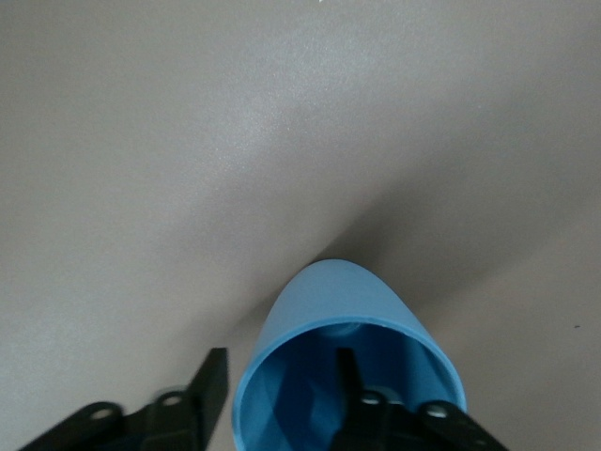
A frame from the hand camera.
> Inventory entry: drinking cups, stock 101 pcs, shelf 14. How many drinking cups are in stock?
There are 101 pcs in stock.
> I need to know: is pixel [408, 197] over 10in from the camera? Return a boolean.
false
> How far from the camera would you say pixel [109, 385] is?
9.4in
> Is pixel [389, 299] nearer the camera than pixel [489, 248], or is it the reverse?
pixel [389, 299]
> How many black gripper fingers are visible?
Two fingers
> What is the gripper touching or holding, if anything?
Possibly the blue cup's rim
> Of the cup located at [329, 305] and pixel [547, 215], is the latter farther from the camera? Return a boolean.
true
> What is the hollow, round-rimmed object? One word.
Cup
